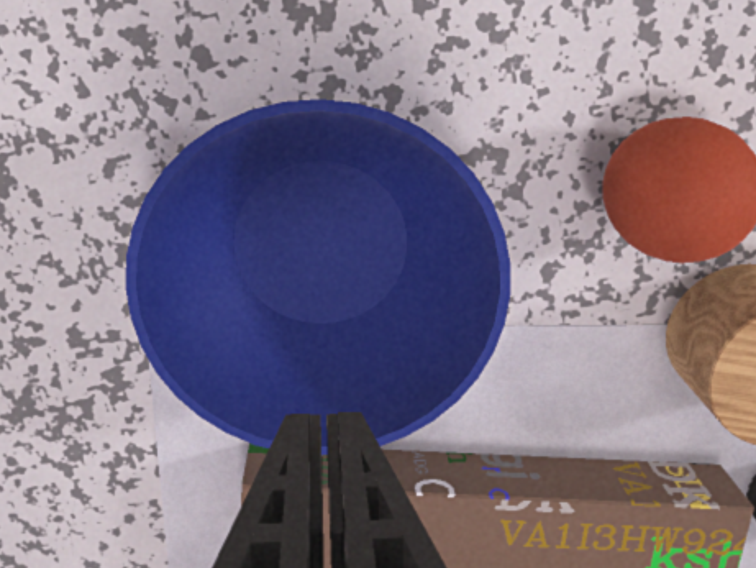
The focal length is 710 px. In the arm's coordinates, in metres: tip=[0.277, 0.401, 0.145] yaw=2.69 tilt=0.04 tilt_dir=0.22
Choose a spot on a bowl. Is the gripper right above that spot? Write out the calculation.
Bowl: pixel (317, 271)
Going straight down, the gripper lands at: (329, 227)
Gap right in the image ≈ -0.004 m
Gap up in the image ≈ -0.015 m
Image right, in the arm's axes = (cos(yaw), sin(yaw)) = (cos(2.69), sin(2.69)) = (-0.900, 0.436)
Image up, in the arm's axes = (-sin(yaw), cos(yaw)) = (-0.436, -0.900)
Move = gap right * image right + gap up * image up = -0.004 * (-0.900, 0.436) + (-0.015) * (-0.436, -0.900) = (0.010, 0.012) m
Target = tip + move = (0.277, 0.401) + (0.010, 0.012) = (0.287, 0.413) m
Distance to move = sqrt(0.010^2 + 0.012^2) = 0.016 m
Lined up (within 0.02 m)? 0.016 < 0.02, so yes
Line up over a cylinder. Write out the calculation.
Cylinder: pixel (737, 350)
Going straight down, the gripper lands at: (329, 227)
Gap right in the image ≈ 0.122 m
Gap up in the image ≈ -0.031 m
Image right, in the arm's axes = (cos(yaw), sin(yaw)) = (cos(2.69), sin(2.69)) = (-0.900, 0.436)
Image up, in the arm's axes = (-sin(yaw), cos(yaw)) = (-0.436, -0.900)
Move = gap right * image right + gap up * image up = 0.122 * (-0.900, 0.436) + (-0.031) * (-0.436, -0.900) = (-0.096, 0.081) m
Target = tip + move = (0.277, 0.401) + (-0.096, 0.081) = (0.181, 0.482) m
Distance to move = sqrt((-0.096)^2 + 0.081^2) = 0.126 m
Lined up already (within 0.02 m)? 0.126 >= 0.02, so no
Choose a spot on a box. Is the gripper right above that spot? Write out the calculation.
Box: pixel (568, 547)
Going straight down, the gripper lands at: (329, 227)
Gap right in the image ≈ 0.080 m
Gap up in the image ≈ -0.110 m
Image right, in the arm's axes = (cos(yaw), sin(yaw)) = (cos(2.69), sin(2.69)) = (-0.900, 0.436)
Image up, in the arm's axes = (-sin(yaw), cos(yaw)) = (-0.436, -0.900)
Move = gap right * image right + gap up * image up = 0.080 * (-0.900, 0.436) + (-0.110) * (-0.436, -0.900) = (-0.024, 0.134) m
Target = tip + move = (0.277, 0.401) + (-0.024, 0.134) = (0.253, 0.535) m
Distance to move = sqrt((-0.024)^2 + 0.134^2) = 0.136 m
Lined up (within 0.02 m)? 0.136 >= 0.02, so no
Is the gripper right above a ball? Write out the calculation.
Ball: pixel (684, 189)
Going straight down, the gripper lands at: (329, 227)
Gap right in the image ≈ 0.096 m
Gap up in the image ≈ 0.022 m
Image right, in the arm's axes = (cos(yaw), sin(yaw)) = (cos(2.69), sin(2.69)) = (-0.900, 0.436)
Image up, in the arm's axes = (-sin(yaw), cos(yaw)) = (-0.436, -0.900)
Move = gap right * image right + gap up * image up = 0.096 * (-0.900, 0.436) + 0.022 * (-0.436, -0.900) = (-0.096, 0.022) m
Target = tip + move = (0.277, 0.401) + (-0.096, 0.022) = (0.181, 0.423) m
Distance to move = sqrt((-0.096)^2 + 0.022^2) = 0.098 m
Lined up (within 0.02 m)? 0.098 >= 0.02, so no
